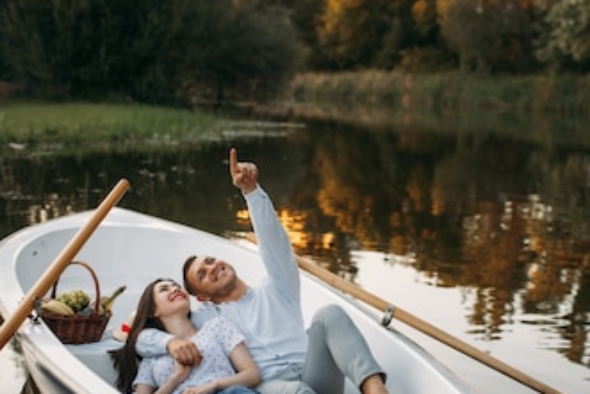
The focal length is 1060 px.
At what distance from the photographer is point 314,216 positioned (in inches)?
446

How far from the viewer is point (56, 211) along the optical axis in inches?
423

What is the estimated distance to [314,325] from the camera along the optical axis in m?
4.06

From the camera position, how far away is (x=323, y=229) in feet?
34.3

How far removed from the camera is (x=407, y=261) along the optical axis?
8729 millimetres

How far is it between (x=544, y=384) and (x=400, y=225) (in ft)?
19.5

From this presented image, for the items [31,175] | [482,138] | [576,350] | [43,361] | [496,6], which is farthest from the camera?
[496,6]

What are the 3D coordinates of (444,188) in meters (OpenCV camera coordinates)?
(2.03, -0.12, 14.30)

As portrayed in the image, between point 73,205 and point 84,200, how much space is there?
1.13ft

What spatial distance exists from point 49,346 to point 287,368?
918 mm

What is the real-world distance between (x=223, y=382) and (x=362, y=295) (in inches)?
53.6

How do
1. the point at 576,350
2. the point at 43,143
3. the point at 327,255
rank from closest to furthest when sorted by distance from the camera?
the point at 576,350, the point at 327,255, the point at 43,143

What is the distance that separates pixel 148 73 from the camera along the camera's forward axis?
86.9 ft

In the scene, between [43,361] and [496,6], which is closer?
[43,361]

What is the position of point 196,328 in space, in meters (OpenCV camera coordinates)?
(-0.41, 0.55, 4.47)

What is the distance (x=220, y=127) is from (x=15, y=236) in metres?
17.4

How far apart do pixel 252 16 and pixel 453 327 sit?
24462 mm

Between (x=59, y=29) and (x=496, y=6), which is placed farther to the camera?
(x=496, y=6)

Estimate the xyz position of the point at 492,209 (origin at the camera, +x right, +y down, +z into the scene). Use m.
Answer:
(2.30, 0.14, 12.22)

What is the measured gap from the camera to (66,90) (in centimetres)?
2588

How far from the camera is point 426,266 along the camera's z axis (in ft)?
27.9

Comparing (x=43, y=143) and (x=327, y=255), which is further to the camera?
(x=43, y=143)

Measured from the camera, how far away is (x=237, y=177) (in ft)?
14.0
